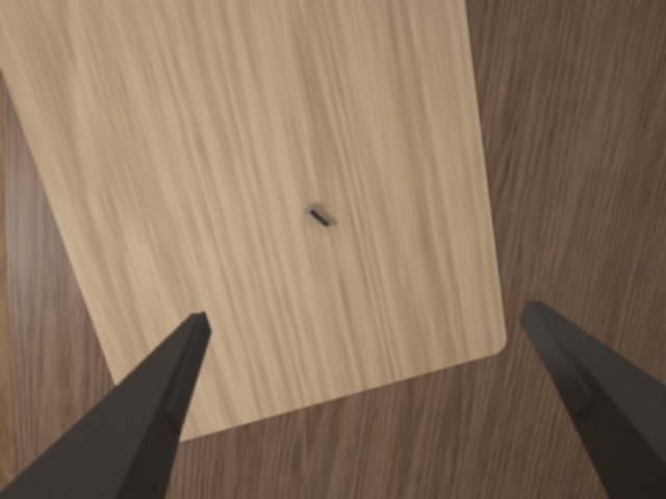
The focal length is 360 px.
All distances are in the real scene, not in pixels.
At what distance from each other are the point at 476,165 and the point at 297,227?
0.633 feet

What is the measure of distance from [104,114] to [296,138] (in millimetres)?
166

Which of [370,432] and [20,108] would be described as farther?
[370,432]

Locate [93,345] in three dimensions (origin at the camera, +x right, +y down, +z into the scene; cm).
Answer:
(-23.1, 9.3, 35.0)

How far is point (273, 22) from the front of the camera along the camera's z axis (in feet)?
1.062

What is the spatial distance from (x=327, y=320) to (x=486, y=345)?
185 mm

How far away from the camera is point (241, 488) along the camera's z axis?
0.398 meters

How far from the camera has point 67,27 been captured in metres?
0.302

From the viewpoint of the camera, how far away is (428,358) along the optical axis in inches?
15.81

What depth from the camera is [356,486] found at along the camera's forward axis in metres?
0.419

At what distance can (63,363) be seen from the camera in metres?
0.349

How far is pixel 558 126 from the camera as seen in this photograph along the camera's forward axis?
0.381 m

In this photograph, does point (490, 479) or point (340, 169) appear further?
point (490, 479)

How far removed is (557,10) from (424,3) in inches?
5.48

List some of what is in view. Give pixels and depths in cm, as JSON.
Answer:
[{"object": "bolt", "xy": [315, 215], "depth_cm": 35.0}]

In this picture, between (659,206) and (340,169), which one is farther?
(659,206)

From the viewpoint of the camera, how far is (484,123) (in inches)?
14.53

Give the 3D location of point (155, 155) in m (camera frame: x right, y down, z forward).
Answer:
(-0.160, -0.085, 0.328)
